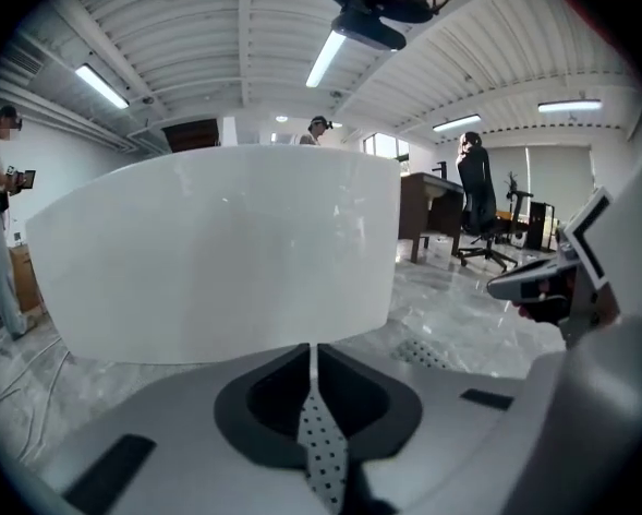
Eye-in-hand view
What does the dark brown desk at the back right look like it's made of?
Wood, by the look of it

How far is the broad white curved panel located at (220, 247) from where the picture was taken (mm)? A rough figure will do. Digits only.
325

Could you estimate how far the spot at pixel (180, 148) is from the camera (mm)? A rough figure will do. Digits only.
2805

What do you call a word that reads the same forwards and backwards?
A palindrome

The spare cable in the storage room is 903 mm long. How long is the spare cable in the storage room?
903 mm

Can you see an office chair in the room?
Yes, there is a dark office chair on the right.

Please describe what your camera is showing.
A wide view of a bright room with a large, glossy white curved object in front of the gripper, a desk and office chair behind it, and people in the background.

